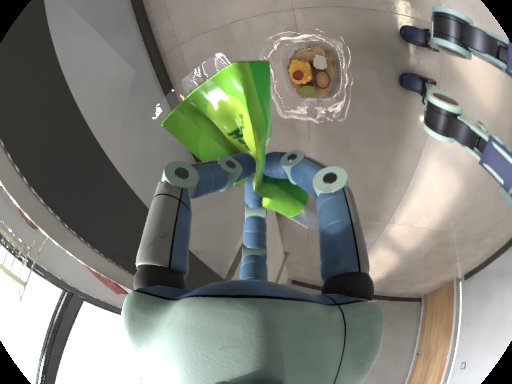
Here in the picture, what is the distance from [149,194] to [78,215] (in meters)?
0.907

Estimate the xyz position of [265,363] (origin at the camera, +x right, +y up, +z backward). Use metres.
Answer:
(0.001, -0.025, -0.018)

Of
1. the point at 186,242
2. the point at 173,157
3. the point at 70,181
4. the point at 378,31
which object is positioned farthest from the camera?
the point at 173,157

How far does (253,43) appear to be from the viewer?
0.569m

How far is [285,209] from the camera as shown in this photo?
13.1 centimetres

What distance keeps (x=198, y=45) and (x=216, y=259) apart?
1.015m

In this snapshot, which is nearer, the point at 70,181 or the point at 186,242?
the point at 186,242

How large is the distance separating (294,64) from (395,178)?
76.8cm

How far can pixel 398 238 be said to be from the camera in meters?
1.062

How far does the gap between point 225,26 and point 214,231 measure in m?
0.958

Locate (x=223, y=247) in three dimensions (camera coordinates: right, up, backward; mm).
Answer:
(-144, -245, -753)

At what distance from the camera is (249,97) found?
0.281 ft

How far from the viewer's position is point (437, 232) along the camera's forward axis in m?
0.826

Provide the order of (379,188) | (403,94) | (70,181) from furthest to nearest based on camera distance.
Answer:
1. (379,188)
2. (403,94)
3. (70,181)

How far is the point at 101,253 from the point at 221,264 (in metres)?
0.624

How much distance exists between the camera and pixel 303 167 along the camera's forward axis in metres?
0.094

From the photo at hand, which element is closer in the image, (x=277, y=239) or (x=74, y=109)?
(x=74, y=109)

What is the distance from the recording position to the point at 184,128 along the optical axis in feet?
0.366

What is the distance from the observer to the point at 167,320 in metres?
0.027

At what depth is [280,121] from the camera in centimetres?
82.7

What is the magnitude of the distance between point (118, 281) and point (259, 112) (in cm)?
21.3

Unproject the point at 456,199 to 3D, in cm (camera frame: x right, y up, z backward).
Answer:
(124.3, -4.6, -59.4)

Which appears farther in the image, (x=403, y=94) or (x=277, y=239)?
(x=277, y=239)
